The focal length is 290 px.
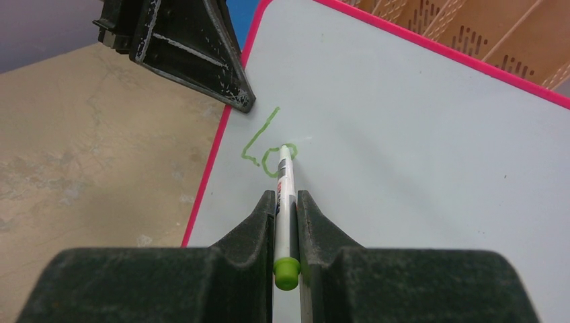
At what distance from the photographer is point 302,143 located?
220mm

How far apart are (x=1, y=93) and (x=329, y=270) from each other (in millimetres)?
549

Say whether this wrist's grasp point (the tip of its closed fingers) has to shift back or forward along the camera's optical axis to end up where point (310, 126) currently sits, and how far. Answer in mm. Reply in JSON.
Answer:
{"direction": "forward", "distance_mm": 66}

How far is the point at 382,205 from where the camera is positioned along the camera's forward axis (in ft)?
0.733

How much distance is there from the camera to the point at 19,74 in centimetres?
41.7

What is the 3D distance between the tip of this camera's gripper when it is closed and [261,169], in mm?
87

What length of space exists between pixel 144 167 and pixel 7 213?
0.149m

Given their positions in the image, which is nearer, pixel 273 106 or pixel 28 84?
pixel 273 106

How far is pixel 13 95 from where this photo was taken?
1.309ft

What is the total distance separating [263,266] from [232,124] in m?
0.167

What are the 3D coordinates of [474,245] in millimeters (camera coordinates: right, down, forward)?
(139, 60, 220)

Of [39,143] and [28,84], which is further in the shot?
[28,84]

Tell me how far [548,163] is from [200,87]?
0.243 m

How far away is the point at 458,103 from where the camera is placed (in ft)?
0.635

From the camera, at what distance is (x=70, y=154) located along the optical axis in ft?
1.226

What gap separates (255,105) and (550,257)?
0.243 metres

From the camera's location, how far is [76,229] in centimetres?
33.2

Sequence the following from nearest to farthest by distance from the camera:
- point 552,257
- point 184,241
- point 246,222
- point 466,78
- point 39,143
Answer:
1. point 246,222
2. point 466,78
3. point 552,257
4. point 184,241
5. point 39,143

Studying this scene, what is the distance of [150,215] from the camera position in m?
0.356

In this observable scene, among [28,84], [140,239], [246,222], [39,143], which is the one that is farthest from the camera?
[28,84]

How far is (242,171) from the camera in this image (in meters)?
0.235

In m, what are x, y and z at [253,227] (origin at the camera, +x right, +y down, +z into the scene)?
(-0.012, 0.020, 0.095)

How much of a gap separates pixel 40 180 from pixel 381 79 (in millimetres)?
404

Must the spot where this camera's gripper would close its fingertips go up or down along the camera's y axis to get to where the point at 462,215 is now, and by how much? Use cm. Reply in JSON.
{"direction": "down", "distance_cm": 2.1}

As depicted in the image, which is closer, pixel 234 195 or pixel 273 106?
pixel 273 106

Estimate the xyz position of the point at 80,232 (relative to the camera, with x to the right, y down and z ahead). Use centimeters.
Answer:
(-24.0, 7.5, 33.1)

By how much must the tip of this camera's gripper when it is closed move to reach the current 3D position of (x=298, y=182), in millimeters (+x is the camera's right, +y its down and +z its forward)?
(8, -3, 80)
